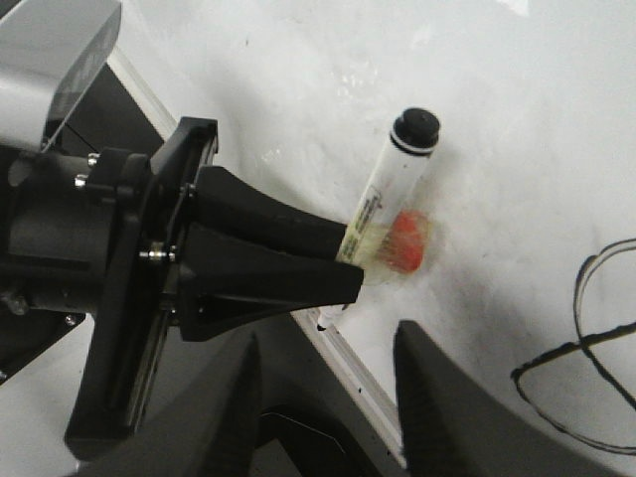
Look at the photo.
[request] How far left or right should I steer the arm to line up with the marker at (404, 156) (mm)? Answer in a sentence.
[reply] The side offset from the fingertips to the marker at (404, 156) works out to 28 millimeters to the right.
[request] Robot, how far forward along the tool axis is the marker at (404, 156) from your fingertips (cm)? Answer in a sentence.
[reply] Only counting the approach direction, the marker at (404, 156) is forward of the fingertip plane by 6.3 centimeters.
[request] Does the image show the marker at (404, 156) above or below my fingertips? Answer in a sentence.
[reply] The marker at (404, 156) appears above the fingertips in the image.
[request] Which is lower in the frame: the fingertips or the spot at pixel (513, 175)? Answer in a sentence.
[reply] The fingertips are lower in the frame.
